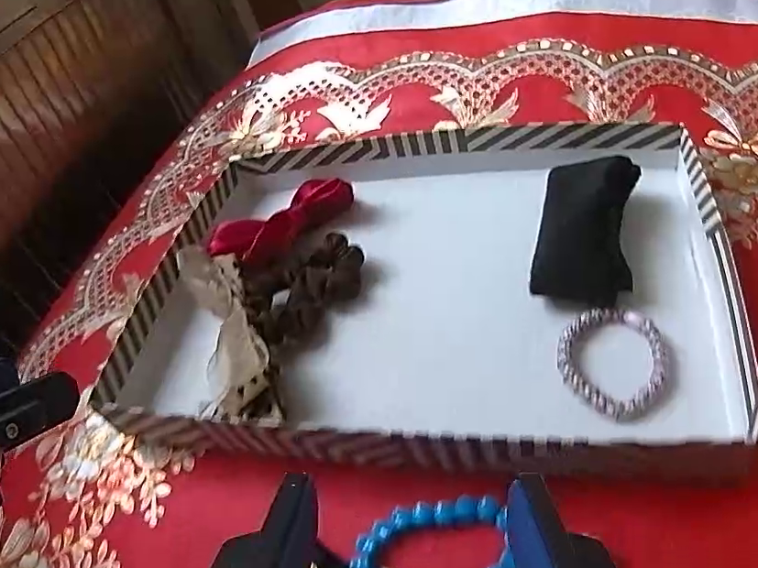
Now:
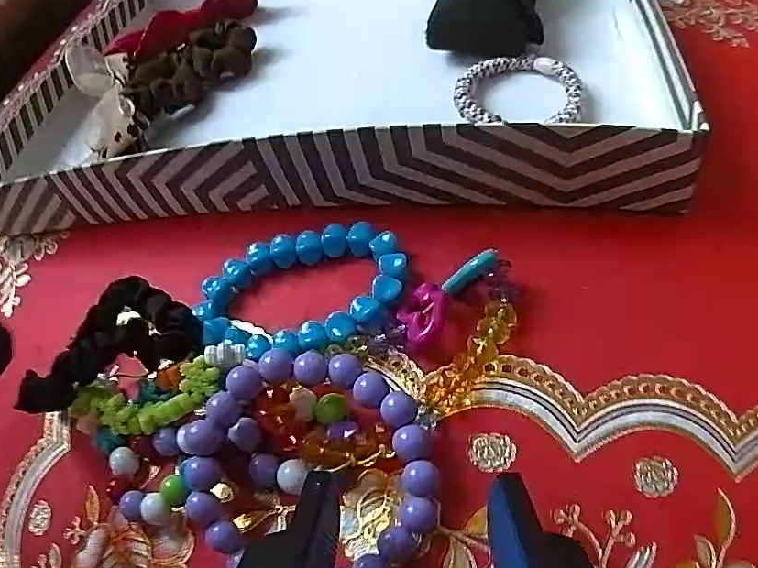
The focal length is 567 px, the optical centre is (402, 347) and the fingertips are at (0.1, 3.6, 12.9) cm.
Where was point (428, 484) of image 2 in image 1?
out of view
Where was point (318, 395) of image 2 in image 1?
out of view
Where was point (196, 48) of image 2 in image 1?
[308, 267]
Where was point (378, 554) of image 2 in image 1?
out of view
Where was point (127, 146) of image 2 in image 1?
[263, 389]
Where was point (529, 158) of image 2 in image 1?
[625, 458]
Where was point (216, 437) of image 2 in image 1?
out of view
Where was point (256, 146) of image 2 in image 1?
[403, 439]
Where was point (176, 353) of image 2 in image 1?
out of view
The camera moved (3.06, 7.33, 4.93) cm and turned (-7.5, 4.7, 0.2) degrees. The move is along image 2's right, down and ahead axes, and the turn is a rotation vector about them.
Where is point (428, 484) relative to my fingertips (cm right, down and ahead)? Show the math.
Same point in image 1: out of view, so can't triangulate
Estimated depth ≈ 13.5 cm
Right of the camera = (x - centre x) × depth / focal length = (428 - 402) × 13.5 / 567 = 0.6 cm
Down from the camera = (y - centre y) × depth / focal length = (484 - 347) × 13.5 / 567 = 3.3 cm
Offset = (right, down, depth) - fingertips = (0.6, 3.3, 13.5) - (0.1, 3.6, 12.9) = (0.5, -0.3, 0.6) cm
Would closing now pinch that exact spot? maybe
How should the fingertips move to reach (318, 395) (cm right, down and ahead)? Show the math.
Same point in image 1: out of view, so can't triangulate
Estimated depth ≈ 14.9 cm
Right of the camera = (x - centre x) × depth / focal length = (318 - 402) × 14.9 / 567 = -2.2 cm
Down from the camera = (y - centre y) × depth / focal length = (395 - 347) × 14.9 / 567 = 1.3 cm
Offset = (right, down, depth) - fingertips = (-2.2, 1.3, 14.9) - (0.1, 3.6, 12.9) = (-2.3, -2.3, 2.0) cm
Would closing now pinch that exact spot? no
